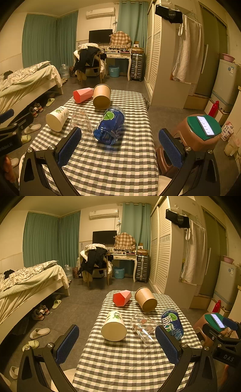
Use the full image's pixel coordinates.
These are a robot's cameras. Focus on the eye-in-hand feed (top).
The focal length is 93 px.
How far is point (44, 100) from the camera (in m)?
1.339
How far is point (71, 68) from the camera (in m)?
2.496
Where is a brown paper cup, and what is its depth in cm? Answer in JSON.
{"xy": [102, 96], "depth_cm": 36.0}
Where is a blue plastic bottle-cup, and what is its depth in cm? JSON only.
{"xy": [110, 125], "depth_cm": 23.1}
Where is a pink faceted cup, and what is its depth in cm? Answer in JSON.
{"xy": [83, 95], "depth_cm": 40.6}
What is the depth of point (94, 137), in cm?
26.0
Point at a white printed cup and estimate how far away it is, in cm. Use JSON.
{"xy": [57, 120], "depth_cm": 23.7}
